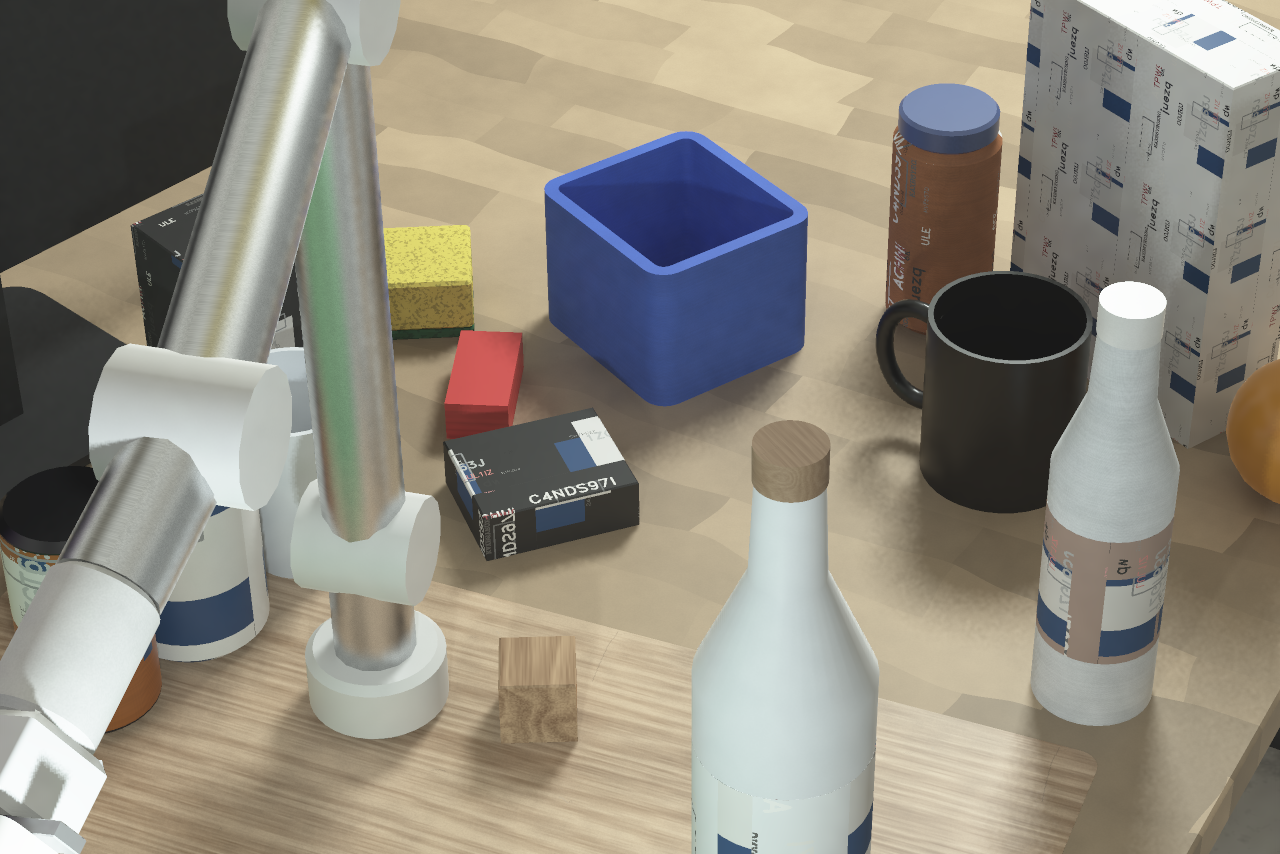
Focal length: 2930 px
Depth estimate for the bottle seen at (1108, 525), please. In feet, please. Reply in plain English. The bottle seen at (1108, 525) sits 4.5 ft from the camera.
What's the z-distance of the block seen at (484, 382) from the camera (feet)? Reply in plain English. The distance from the camera to the block seen at (484, 382) is 5.3 ft.
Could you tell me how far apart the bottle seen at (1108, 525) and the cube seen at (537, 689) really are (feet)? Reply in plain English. The segment joining the bottle seen at (1108, 525) and the cube seen at (537, 689) has a length of 0.9 ft.
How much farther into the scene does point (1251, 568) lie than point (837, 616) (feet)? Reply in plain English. Behind point (837, 616), at a greater camera distance, sits point (1251, 568), by 1.2 ft.
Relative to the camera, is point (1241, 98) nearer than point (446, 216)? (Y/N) Y
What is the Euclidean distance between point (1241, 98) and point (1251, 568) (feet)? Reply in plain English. The straight-line distance between point (1241, 98) and point (1251, 568) is 0.8 ft.
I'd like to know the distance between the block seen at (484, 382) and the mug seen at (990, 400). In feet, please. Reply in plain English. Measured point to point, the block seen at (484, 382) and the mug seen at (990, 400) are 0.9 ft apart.
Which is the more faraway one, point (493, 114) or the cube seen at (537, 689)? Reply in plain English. Of the pair point (493, 114) and the cube seen at (537, 689), the one farther out is point (493, 114).
